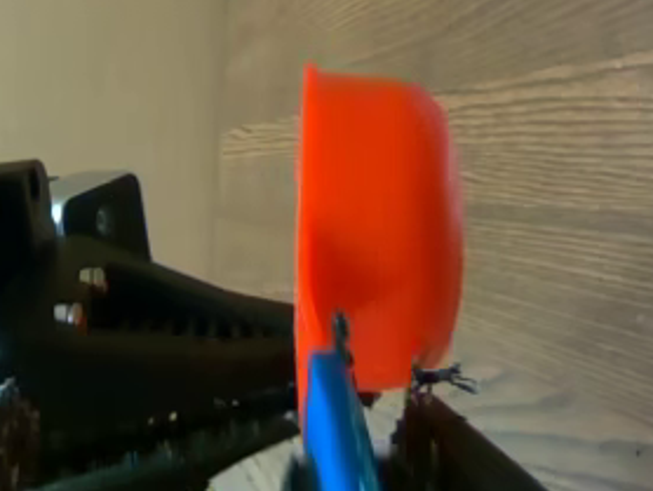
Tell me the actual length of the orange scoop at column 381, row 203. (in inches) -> approx. 2.1 in
